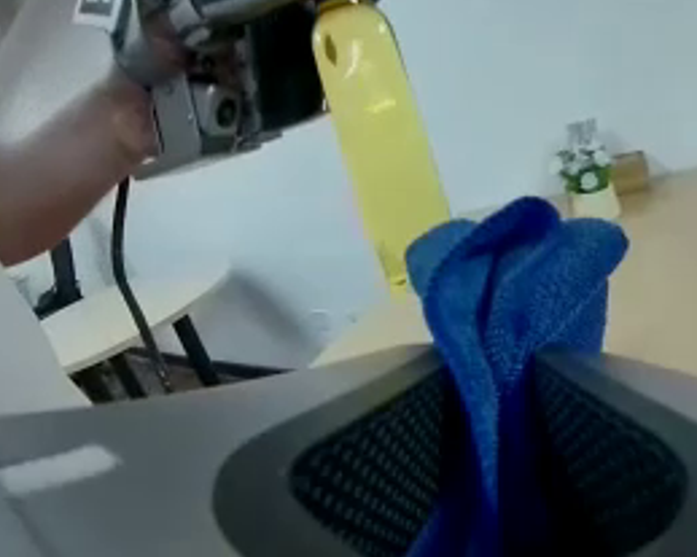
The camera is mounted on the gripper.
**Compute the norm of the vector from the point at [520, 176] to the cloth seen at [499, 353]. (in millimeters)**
About 1100 millimeters apart.

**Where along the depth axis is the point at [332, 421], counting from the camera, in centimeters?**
Roughly 8.2 centimeters.

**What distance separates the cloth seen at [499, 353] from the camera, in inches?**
About 4.0 inches from the camera.

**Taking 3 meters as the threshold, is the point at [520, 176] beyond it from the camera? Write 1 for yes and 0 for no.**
0

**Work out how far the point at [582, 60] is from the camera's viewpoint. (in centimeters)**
81.1 centimeters or so.

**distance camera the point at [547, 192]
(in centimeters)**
104.2 centimeters or so.

